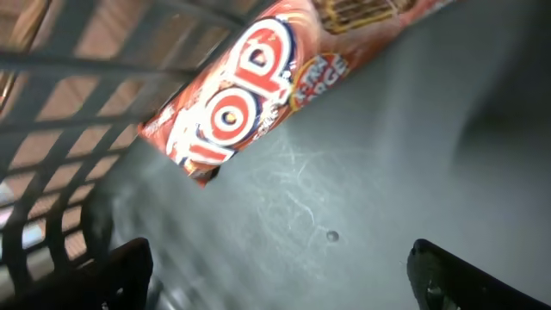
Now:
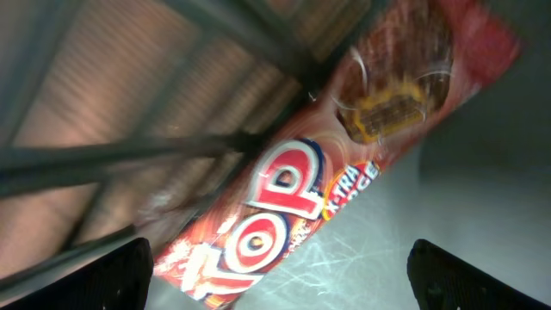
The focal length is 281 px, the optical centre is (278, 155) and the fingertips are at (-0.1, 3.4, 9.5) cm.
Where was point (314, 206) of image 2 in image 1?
[283, 92]
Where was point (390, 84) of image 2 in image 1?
out of view
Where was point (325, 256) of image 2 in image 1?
[291, 148]
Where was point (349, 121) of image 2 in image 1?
[322, 5]
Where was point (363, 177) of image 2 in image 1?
[331, 71]
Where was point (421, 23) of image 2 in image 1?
out of view
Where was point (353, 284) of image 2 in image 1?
[311, 177]
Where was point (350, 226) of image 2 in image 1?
[317, 122]
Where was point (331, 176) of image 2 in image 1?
[301, 64]
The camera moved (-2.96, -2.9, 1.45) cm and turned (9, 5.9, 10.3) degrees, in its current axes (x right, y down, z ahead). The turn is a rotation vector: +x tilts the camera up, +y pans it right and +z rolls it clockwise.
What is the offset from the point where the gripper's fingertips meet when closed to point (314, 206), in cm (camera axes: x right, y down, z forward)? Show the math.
In image 1: (283, 92)
Lens distortion: small
Without the rotation = (283, 92) rotated by (-9, -5.9, -10.3) degrees = (247, 139)
Shift in x = 247 − 314 = -67 px
Pixels from centre = 247 − 278 = -31 px
Depth = (focal length × move right − pixels from centre × move ahead) ÷ shift = (281 × (-2.96) − (-31) × 1.45) ÷ (-67) = (-831.76 − (-44.95)) ÷ (-67) = -786.81 ÷ (-67) = 11.7 cm
Right of the camera = (x − centre x) × depth ÷ focal length = (314 − 278) × 11.7 ÷ 281 = 1.5 cm
Down from the camera = (y − centre y) × depth ÷ focal length = (206 − 155) × 11.7 ÷ 281 = 2.1 cm
From the fingertips = (right, down, depth) − fingertips = (1.5, 2.1, 11.7) − (-0.1, 3.4, 9.5) = (1.6, -1.3, 2.2) cm
If I closed now, would that point be between the fingertips? no
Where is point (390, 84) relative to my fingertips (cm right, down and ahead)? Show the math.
In image 1: out of view, so can't triangulate
Depth ≈ 10.0 cm
Right of the camera = (x − centre x) × depth ÷ focal length = (390 − 278) × 10.0 ÷ 281 = 4.0 cm
Down from the camera = (y − centre y) × depth ÷ focal length = (84 − 155) × 10.0 ÷ 281 = -2.5 cm
From the fingertips = (right, down, depth) − fingertips = (4.0, -2.5, 10.0) − (-0.1, 3.4, 9.5) = (4.1, -5.9, 0.5) cm
If I closed now, would that point be between the fingertips? no
